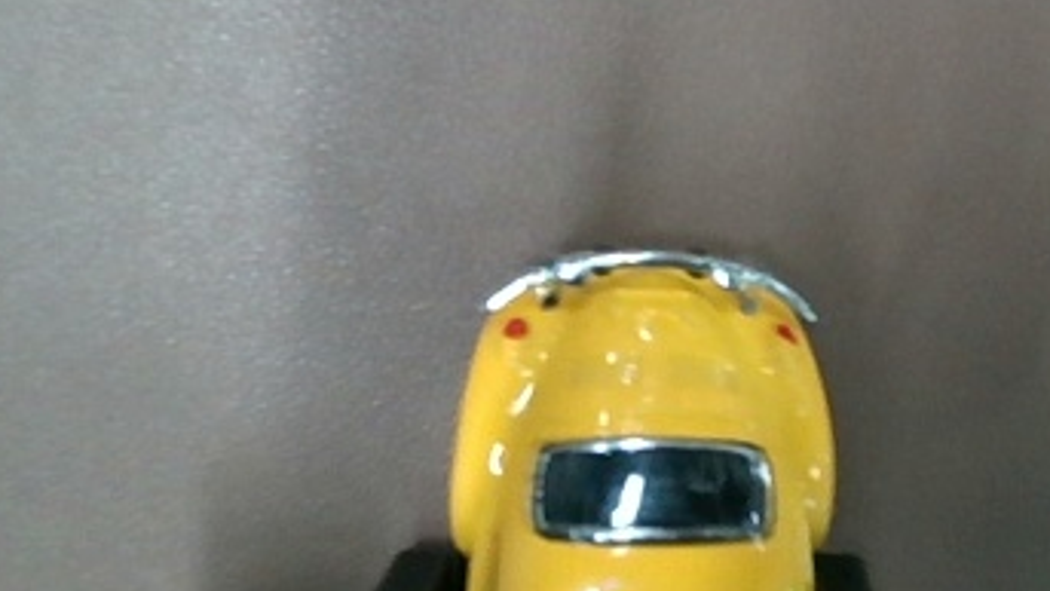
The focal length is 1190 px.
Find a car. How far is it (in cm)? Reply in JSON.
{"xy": [641, 506], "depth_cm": 12.8}
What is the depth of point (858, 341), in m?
0.161
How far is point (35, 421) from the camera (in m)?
0.151
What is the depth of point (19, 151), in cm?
14.8
